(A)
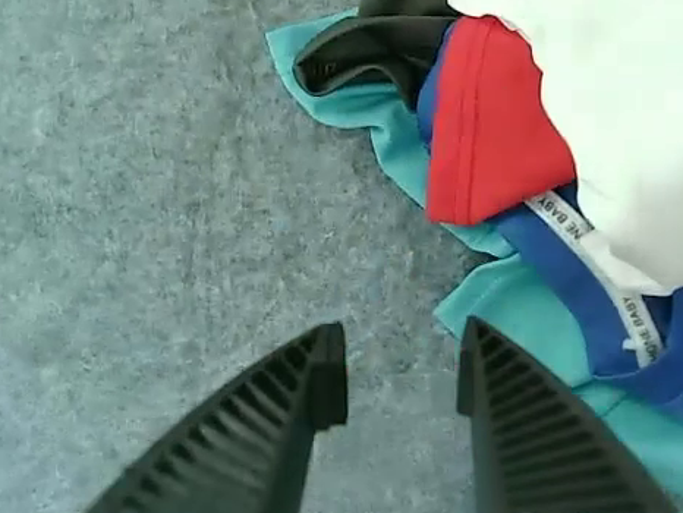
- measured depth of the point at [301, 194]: 25 cm.
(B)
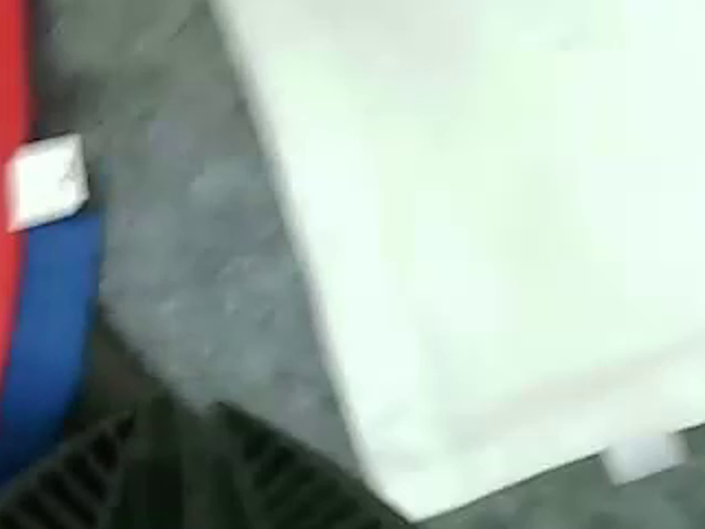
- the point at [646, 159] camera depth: 21 cm.
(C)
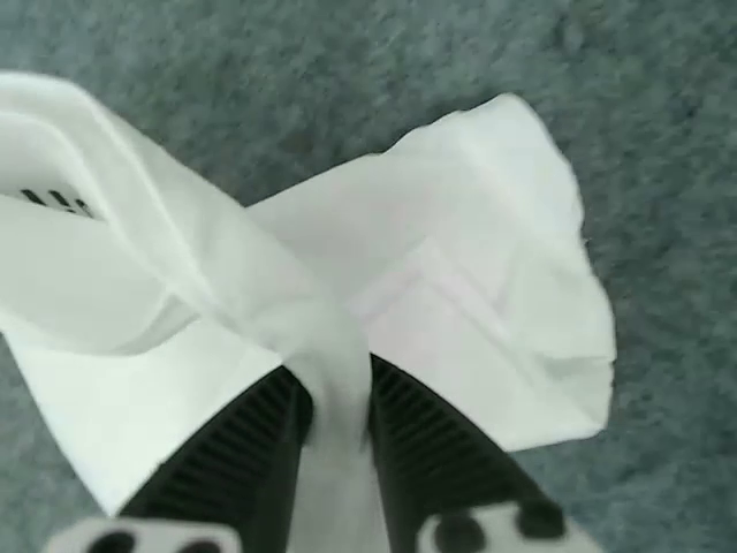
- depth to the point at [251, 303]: 13 cm.
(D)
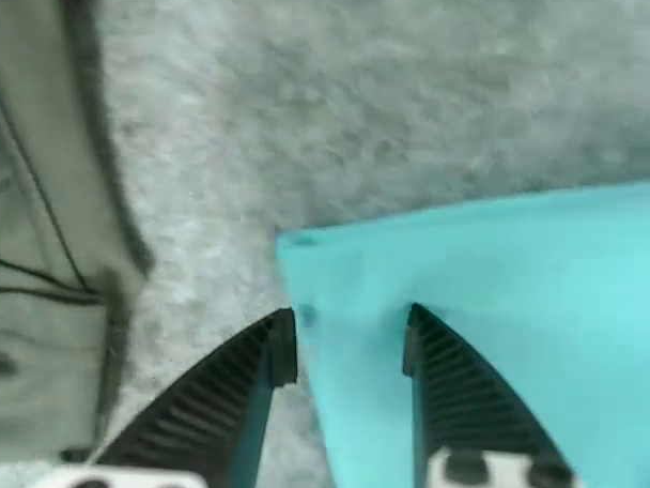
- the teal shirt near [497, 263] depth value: 14 cm.
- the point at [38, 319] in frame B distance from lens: 21 cm.
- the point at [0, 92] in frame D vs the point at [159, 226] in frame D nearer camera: The point at [0, 92] in frame D.
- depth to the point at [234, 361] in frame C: 17 cm.
